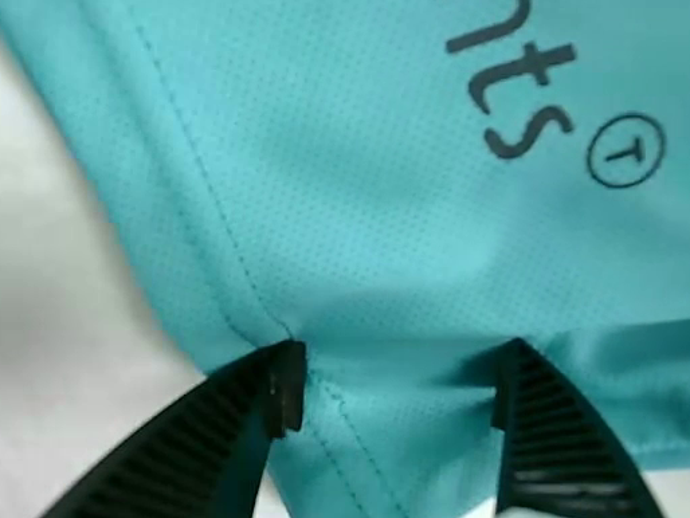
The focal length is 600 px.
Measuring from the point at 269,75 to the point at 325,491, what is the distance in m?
0.086

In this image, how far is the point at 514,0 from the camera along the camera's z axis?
0.317 feet

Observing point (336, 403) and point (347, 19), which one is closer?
point (347, 19)

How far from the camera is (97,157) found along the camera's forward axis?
3.93 inches

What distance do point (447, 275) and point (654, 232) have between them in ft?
0.129

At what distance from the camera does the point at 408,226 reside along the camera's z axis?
0.351 ft

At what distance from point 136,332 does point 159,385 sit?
0.013 meters

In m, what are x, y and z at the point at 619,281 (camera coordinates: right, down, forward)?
(0.052, 0.004, 0.117)

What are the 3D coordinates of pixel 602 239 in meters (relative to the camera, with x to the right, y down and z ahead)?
(0.048, -0.004, 0.115)

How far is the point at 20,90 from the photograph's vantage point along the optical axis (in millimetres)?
98

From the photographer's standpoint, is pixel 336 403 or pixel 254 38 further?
pixel 336 403

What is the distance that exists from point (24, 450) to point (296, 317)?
0.067 metres

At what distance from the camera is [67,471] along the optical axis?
130mm

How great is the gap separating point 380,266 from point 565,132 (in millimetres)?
39

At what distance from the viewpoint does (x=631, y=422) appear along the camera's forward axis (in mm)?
132

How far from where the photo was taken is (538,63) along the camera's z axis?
0.331ft

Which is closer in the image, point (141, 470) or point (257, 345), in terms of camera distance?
point (141, 470)

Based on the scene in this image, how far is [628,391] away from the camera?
12.8 centimetres

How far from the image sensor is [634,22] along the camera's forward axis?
0.099m

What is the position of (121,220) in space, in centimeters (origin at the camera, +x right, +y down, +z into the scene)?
(-3.9, -0.7, 10.4)
